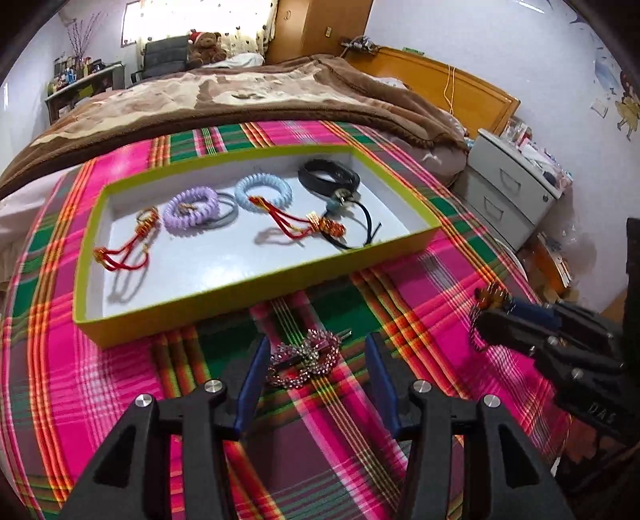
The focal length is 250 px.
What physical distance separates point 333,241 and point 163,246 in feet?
0.44

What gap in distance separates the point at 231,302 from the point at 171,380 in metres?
0.06

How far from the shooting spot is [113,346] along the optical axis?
0.11 meters

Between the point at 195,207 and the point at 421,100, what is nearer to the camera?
the point at 195,207

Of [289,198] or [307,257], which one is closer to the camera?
[307,257]

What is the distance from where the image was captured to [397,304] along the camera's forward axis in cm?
17.3

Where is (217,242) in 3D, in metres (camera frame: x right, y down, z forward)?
(-0.074, -0.025, 0.174)

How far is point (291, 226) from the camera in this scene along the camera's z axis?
18.9 centimetres

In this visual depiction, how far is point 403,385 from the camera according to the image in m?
0.08

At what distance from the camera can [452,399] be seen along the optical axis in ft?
0.23

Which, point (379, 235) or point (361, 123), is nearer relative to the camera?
point (379, 235)

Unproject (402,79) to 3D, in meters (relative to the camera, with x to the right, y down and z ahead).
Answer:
(0.564, -1.285, 1.158)

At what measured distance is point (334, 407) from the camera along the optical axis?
122 millimetres

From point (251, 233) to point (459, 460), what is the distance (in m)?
0.22

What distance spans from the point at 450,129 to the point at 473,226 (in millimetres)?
737

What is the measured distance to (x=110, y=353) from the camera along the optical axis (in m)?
0.11

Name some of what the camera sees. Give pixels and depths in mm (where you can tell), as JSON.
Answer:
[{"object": "black band", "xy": [328, 176]}, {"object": "purple spiral tie", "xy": [191, 210]}, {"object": "yellow-green tray", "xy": [240, 296], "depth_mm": 133}, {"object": "blue spiral tie", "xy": [262, 192]}, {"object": "sparkly rhinestone hair clip", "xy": [304, 360], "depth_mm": 134}, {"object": "brown blanket", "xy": [240, 100], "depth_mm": 640}]

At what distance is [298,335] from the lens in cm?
14.6
